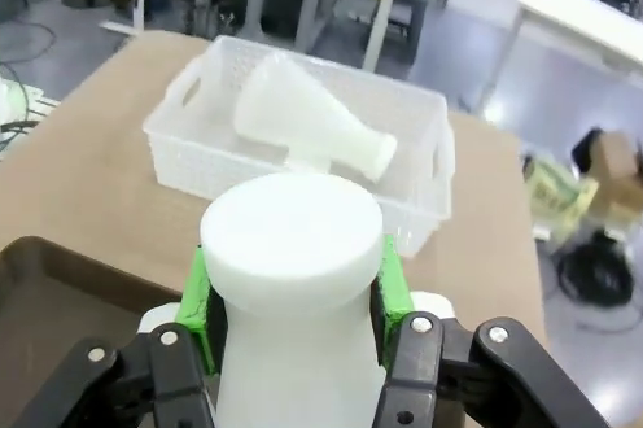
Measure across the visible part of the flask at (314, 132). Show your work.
Actual size ~ 17.2 cm
Endpoints: (243, 81), (378, 178)
Size in pixels = sqrt((378 - 243)**2 + (178 - 81)**2) = 166 px
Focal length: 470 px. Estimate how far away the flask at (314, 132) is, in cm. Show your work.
Depth = focal length * actual size / size in pixels = 470 * 17.2 / 166 = 48.7 cm
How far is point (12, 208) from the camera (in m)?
0.406
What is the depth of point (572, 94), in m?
2.959
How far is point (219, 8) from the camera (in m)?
2.341
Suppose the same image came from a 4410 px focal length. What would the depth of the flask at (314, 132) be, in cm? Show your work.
Depth = focal length * actual size / size in pixels = 4410 * 17.2 / 166 = 456.9 cm
